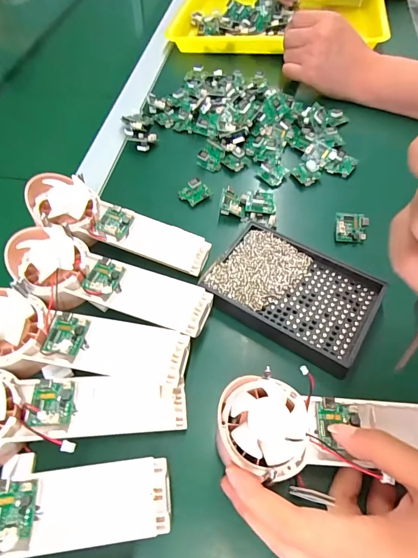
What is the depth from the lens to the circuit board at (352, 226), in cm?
35.7
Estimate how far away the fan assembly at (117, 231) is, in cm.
34.7
